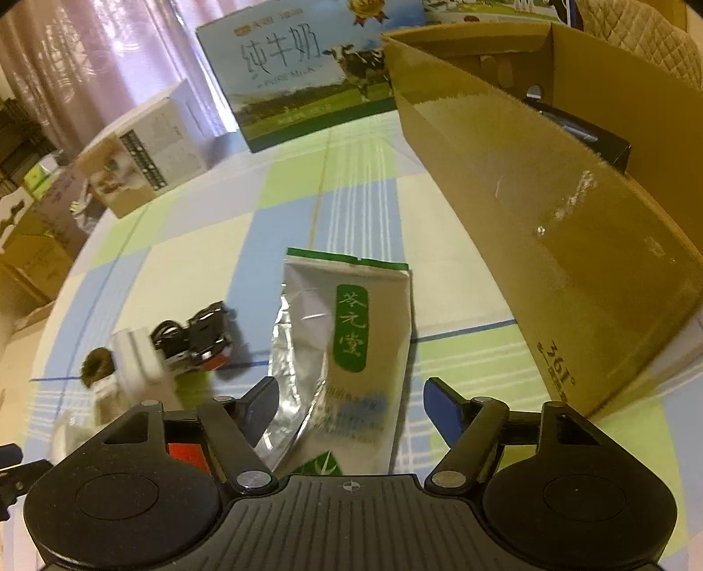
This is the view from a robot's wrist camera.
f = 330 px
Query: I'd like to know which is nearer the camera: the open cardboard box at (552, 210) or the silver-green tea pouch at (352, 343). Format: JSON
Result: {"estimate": "open cardboard box"}
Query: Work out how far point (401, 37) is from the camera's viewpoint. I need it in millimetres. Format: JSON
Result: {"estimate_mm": 257}
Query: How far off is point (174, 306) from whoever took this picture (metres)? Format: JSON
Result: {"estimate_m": 0.274}
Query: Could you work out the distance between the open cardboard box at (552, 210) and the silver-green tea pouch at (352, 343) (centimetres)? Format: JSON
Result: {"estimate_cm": 11.0}
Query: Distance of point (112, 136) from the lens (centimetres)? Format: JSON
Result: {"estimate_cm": 34.1}
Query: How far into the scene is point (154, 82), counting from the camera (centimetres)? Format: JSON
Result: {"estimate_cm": 104.3}
